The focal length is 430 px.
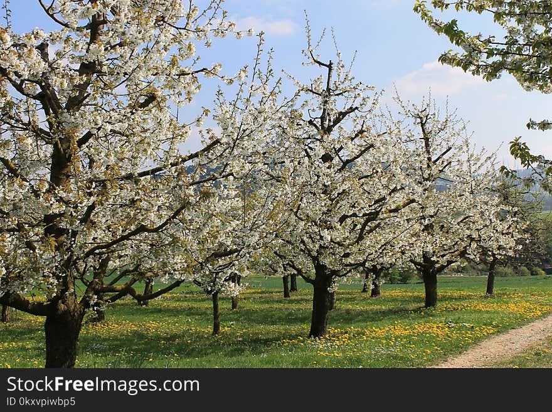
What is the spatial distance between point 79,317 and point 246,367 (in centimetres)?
468

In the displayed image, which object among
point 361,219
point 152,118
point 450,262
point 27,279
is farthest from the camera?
point 450,262

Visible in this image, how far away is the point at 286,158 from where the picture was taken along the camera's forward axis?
13.4 metres

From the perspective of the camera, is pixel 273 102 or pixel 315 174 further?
pixel 315 174

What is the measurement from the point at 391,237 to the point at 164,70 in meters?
11.7

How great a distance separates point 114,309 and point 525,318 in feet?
77.7

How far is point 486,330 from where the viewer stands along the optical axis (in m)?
17.1

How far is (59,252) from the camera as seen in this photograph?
734cm

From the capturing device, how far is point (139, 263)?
8688mm

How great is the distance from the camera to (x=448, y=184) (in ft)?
90.1

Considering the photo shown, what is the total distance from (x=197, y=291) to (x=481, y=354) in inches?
1098

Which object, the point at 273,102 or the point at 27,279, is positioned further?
the point at 273,102

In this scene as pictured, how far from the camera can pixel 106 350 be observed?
50.6 feet

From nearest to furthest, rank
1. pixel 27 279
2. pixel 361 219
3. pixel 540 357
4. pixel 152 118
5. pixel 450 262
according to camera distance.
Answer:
pixel 27 279 → pixel 152 118 → pixel 540 357 → pixel 361 219 → pixel 450 262

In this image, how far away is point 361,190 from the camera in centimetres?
1552

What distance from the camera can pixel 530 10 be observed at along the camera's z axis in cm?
756

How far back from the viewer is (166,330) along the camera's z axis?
21.1 meters

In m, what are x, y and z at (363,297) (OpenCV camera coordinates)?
(7.13, 7.47, 35.44)

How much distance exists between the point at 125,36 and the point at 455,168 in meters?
23.6

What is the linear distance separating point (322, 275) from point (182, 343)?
20.4 ft

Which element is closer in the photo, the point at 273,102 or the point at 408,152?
the point at 273,102

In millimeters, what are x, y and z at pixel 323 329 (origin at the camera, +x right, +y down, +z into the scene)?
(1830, 4775, 16797)
